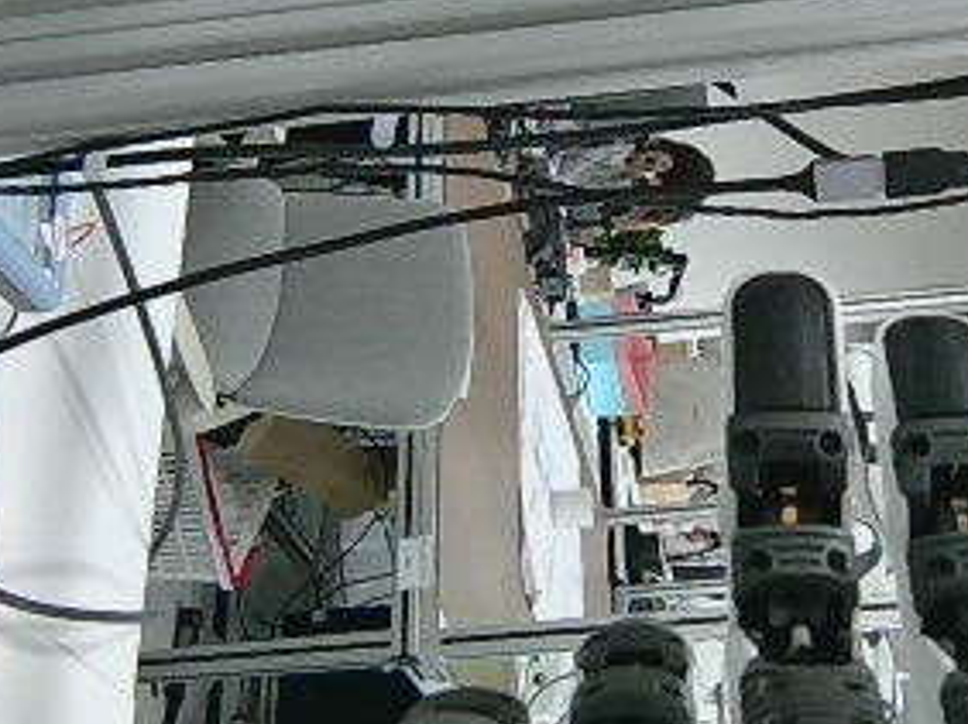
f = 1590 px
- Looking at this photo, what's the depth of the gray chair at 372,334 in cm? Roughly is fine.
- 191 centimetres
